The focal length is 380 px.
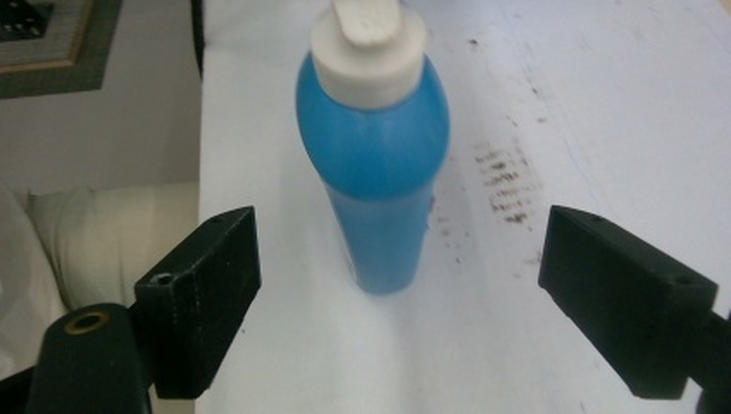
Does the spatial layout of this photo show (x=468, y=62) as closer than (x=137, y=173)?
Yes

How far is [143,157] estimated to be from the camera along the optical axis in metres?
1.06

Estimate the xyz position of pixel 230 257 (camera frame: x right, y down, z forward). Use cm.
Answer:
(-3.0, 1.1, 8.2)

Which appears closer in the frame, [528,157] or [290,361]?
[290,361]

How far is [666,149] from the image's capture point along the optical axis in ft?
0.97

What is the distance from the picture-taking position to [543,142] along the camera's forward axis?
304 millimetres

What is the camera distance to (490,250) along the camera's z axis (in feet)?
0.88

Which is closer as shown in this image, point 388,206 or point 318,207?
point 388,206

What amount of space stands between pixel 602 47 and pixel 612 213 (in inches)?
6.66

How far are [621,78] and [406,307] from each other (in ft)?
0.91

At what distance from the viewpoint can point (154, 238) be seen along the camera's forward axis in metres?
0.43

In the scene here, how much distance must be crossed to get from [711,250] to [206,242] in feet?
1.09

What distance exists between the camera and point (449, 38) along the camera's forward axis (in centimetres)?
35.5

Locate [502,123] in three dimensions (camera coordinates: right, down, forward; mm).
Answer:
(115, -70, 313)

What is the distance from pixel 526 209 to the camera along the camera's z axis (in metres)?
0.28

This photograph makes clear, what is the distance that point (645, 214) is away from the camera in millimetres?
275

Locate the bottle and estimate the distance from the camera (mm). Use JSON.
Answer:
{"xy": [374, 163], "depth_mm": 113}

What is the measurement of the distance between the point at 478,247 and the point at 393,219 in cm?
15.1
